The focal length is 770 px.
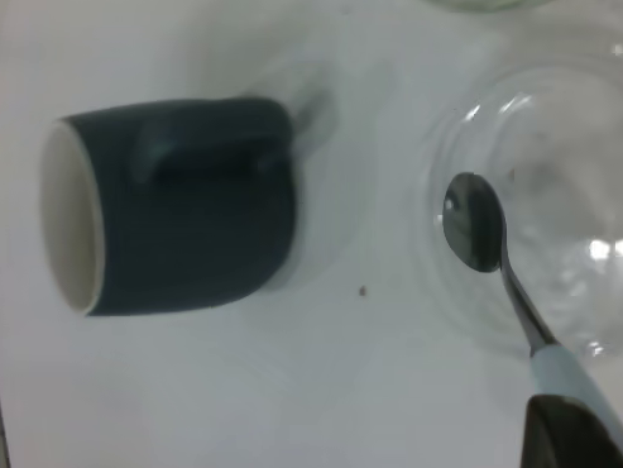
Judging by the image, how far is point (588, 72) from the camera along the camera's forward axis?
0.21 meters

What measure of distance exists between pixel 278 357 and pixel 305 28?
147 mm

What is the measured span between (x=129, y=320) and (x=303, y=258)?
0.21 metres

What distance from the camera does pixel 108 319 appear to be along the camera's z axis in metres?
0.53

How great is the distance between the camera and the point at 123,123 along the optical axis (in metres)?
0.30

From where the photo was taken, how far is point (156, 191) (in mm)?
285

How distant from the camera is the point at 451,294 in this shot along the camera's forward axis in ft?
0.85

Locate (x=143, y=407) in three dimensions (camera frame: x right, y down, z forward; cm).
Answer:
(-10.9, 11.3, 49.8)

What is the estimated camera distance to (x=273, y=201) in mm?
318

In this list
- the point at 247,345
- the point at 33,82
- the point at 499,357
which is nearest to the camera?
the point at 499,357

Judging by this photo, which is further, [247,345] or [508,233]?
[247,345]

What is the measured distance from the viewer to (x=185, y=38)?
393mm

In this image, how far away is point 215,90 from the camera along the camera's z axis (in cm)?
37.4

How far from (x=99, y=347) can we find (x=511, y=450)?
375 mm

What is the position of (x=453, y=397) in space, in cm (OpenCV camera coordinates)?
(4.9, 5.6, 26.5)

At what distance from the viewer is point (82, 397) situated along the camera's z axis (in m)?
0.60

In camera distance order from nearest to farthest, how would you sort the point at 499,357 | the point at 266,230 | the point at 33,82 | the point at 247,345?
the point at 499,357
the point at 266,230
the point at 247,345
the point at 33,82

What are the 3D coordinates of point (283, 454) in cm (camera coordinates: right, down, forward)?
(-1.3, 10.4, 36.2)

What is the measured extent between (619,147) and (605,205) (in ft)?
0.05

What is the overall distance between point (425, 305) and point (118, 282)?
11.4cm

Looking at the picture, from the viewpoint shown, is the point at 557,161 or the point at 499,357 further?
the point at 499,357

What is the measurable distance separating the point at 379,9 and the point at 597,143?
0.328ft

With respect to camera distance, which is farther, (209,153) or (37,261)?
(37,261)
